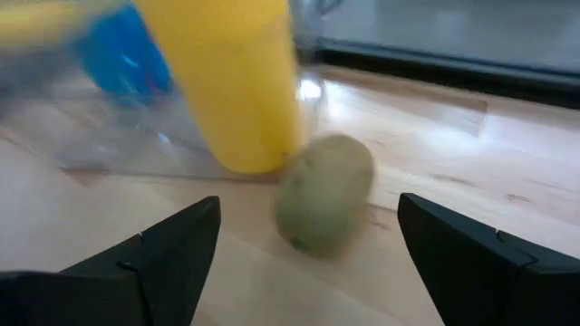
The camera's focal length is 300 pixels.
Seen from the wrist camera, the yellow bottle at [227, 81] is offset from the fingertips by 4.1cm left.
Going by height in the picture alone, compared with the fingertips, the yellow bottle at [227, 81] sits higher.
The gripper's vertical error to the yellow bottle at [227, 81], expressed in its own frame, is 4.1cm up.
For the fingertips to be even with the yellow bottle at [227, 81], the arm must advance 5.4cm.
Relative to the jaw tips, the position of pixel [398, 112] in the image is higher.
